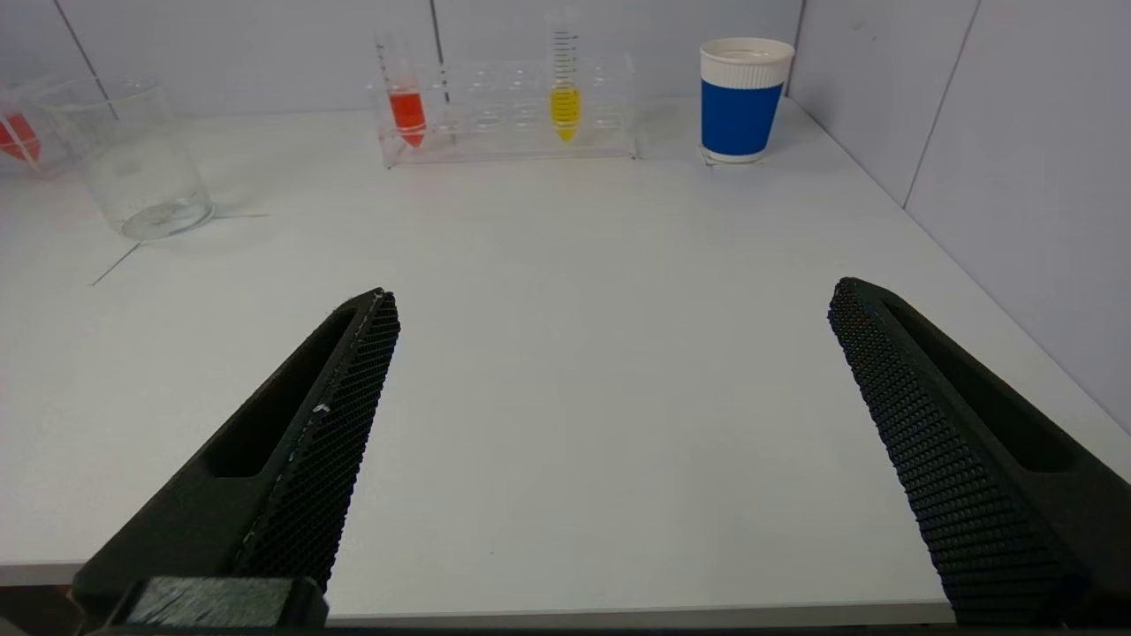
1. To grasp the blue-and-white paper cup at [744, 63], what opening width is needed? [centimetres]
6.2
2. i need the depth for the blue-and-white paper cup at [744, 63]
[centimetres]
45.4
3. how big is the blue-and-white paper cup at [744, 63] lengthwise
[centimetres]
10.6
